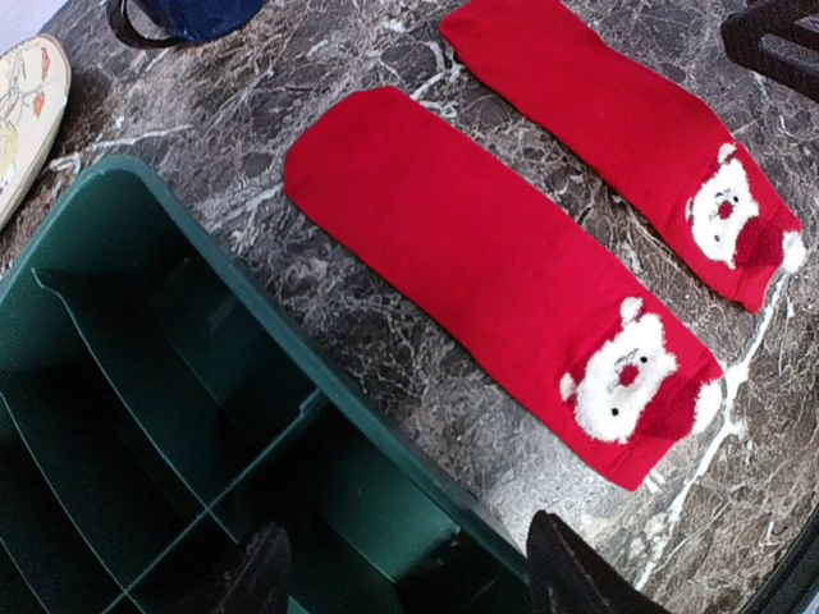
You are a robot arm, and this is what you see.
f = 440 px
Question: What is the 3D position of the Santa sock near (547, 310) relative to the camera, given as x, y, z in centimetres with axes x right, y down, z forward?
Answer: (6.4, 0.1, 18.4)

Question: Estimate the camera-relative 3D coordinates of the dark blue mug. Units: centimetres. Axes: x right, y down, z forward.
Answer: (-12.5, -17.2, 20.2)

